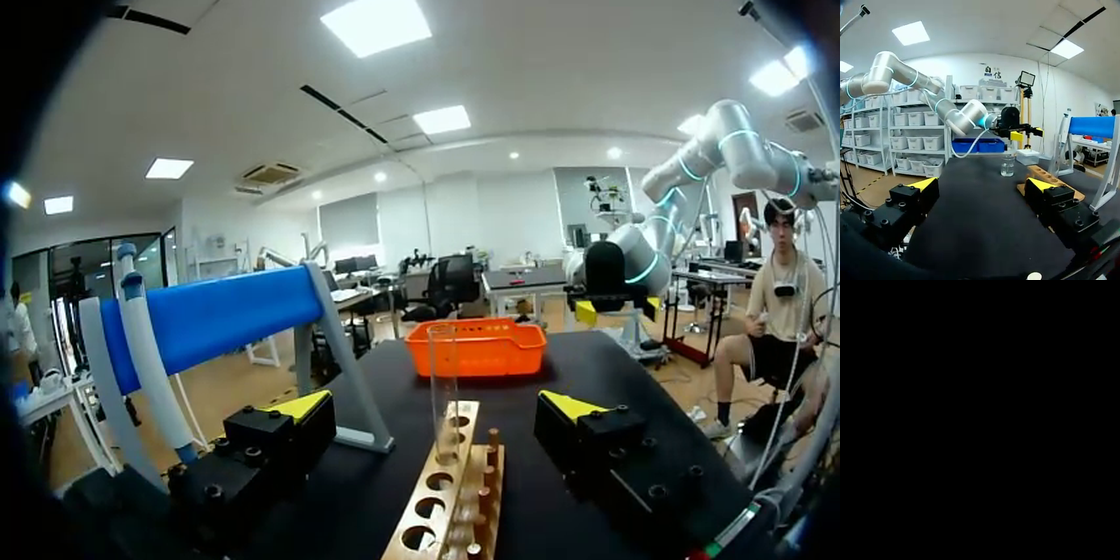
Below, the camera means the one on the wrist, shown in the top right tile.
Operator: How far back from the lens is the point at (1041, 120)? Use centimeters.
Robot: 252.8 cm.
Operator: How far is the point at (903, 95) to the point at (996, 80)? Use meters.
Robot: 1.865 m.
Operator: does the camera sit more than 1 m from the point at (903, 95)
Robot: Yes.
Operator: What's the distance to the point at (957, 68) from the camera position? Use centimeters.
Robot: 228.9 cm.
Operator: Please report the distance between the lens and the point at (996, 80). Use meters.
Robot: 2.368 m.
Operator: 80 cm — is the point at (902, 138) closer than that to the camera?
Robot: No.
